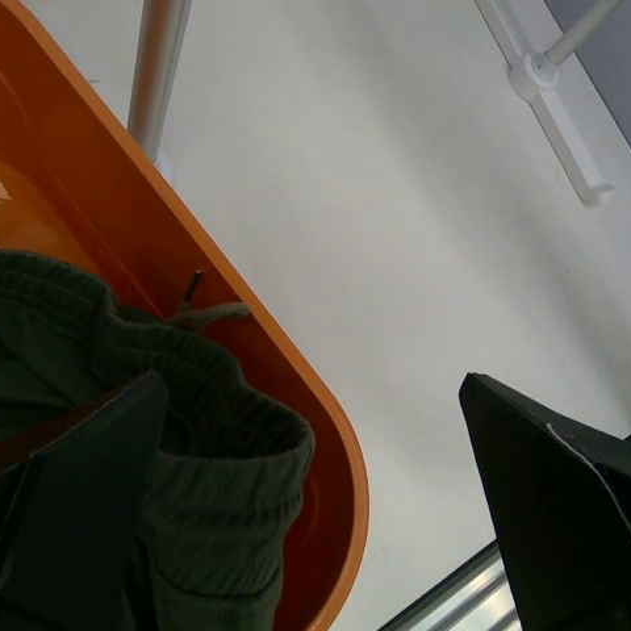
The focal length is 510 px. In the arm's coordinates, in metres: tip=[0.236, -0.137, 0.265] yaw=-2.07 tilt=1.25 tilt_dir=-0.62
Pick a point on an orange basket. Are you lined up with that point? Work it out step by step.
Orange basket: at (19, 161)
Going straight down, the gripper lands at: (249, 426)
Offset right in the image ~ -0.144 m
Offset up in the image ~ 0.191 m
Image right, in the arm's axes = (cos(yaw), sin(yaw)) = (cos(-2.07), sin(-2.07)) = (-0.479, -0.878)
Image up, in the arm's axes = (-sin(yaw), cos(yaw)) = (0.878, -0.479)
Move = offset right * image right + offset up * image up = -0.144 * (-0.479, -0.878) + 0.191 * (0.878, -0.479) = (0.237, 0.035) m
New position = tip + move = (0.236, -0.137) + (0.237, 0.035) = (0.473, -0.102) m
Distance to move = sqrt(0.237**2 + 0.035**2) = 0.240 m
Lined up (within 0.02 m)? 0.240 >= 0.02, so no
